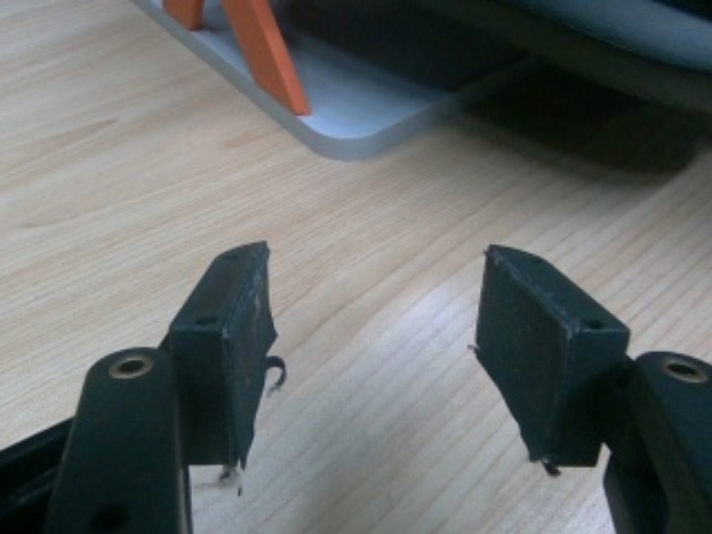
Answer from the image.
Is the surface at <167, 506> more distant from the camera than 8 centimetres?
No.
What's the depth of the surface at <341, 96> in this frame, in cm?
23.3 centimetres.
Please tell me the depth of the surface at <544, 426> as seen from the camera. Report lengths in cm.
8.3 centimetres.
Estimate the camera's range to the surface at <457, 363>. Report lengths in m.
0.154 metres.
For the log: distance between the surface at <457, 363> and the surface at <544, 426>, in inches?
2.8 inches.
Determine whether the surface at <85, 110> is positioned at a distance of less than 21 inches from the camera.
Yes.
